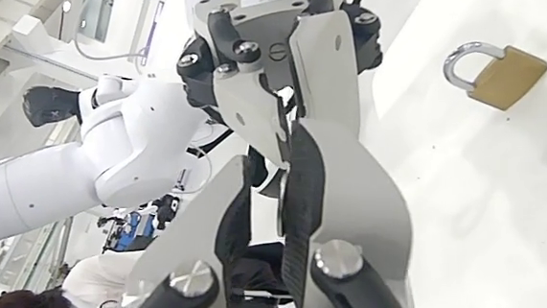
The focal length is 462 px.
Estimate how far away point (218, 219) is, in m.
0.10
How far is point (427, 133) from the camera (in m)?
0.42
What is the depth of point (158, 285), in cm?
8.7
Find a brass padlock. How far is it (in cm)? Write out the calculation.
Location: (502, 79)
Edges: (480, 101), (502, 48)
Size in pixels = √((502 - 480)² + (101 - 48)²) = 57 px
Real size ≈ 4.0 cm
Distance from the camera = focal length × real size / size in pixels = 462 × 4.0 / 57 = 32.4 cm
